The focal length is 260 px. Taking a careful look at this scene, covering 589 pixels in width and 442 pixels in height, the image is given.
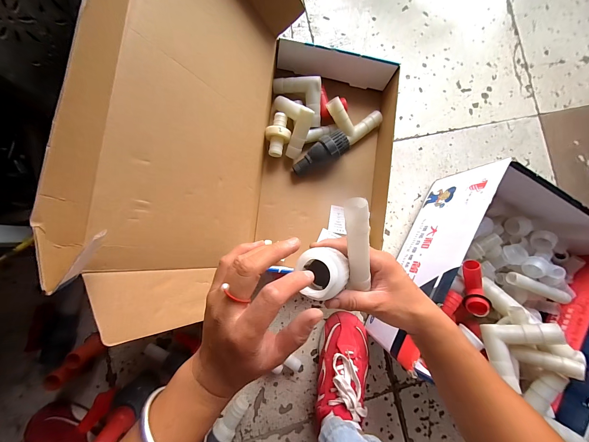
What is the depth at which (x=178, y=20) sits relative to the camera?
29.3 cm

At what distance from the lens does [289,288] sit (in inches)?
7.79

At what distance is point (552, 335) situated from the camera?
36.3 cm

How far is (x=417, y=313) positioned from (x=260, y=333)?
0.167 metres

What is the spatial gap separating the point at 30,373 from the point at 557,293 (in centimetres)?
92.8

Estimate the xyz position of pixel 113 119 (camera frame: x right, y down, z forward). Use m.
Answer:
(-0.168, -0.093, 0.239)

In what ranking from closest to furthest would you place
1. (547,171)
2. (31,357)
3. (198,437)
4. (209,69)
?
1. (198,437)
2. (209,69)
3. (31,357)
4. (547,171)

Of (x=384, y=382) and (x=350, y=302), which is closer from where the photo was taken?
(x=350, y=302)

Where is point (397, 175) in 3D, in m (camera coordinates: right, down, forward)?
(0.220, -0.096, 0.551)

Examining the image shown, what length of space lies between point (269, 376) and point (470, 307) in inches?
14.86

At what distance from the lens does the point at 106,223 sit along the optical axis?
9.59 inches

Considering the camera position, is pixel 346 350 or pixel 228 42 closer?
pixel 228 42

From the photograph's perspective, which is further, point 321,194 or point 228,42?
point 321,194

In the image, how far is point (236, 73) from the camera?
0.372 metres

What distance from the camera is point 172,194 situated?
0.988 feet

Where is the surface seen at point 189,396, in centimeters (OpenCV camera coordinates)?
(-8.9, 15.0, 22.1)

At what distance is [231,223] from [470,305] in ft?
1.321

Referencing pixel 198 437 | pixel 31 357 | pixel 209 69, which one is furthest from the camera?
pixel 31 357

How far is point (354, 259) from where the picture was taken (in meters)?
0.258

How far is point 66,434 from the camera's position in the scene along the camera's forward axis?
40.2 centimetres

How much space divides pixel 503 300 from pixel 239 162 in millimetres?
493

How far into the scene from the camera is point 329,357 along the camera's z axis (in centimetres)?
47.0

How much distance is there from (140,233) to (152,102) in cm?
13.7
